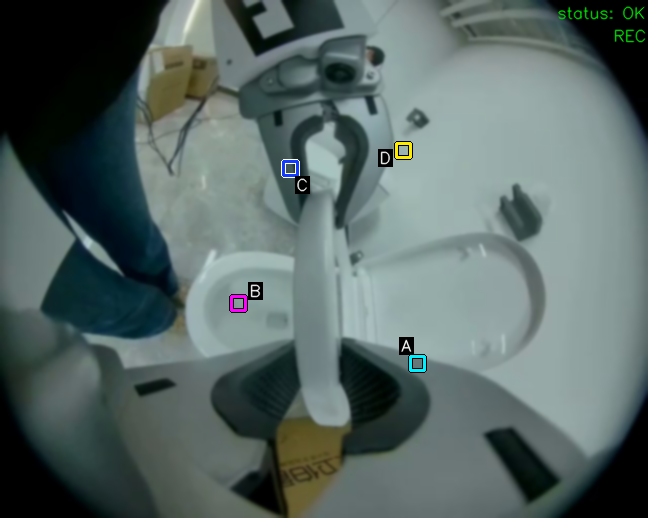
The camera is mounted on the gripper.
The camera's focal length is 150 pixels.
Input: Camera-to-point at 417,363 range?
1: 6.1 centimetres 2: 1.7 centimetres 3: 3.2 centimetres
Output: 1: 6.1 centimetres
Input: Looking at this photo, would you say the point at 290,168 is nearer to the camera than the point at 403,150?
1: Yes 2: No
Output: 1: Yes
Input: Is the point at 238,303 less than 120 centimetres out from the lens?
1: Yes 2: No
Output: 1: Yes
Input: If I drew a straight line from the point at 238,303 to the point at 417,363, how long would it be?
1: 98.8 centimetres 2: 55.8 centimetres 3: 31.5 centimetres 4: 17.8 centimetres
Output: 2: 55.8 centimetres
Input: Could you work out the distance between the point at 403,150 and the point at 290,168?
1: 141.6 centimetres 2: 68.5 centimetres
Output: 1: 141.6 centimetres
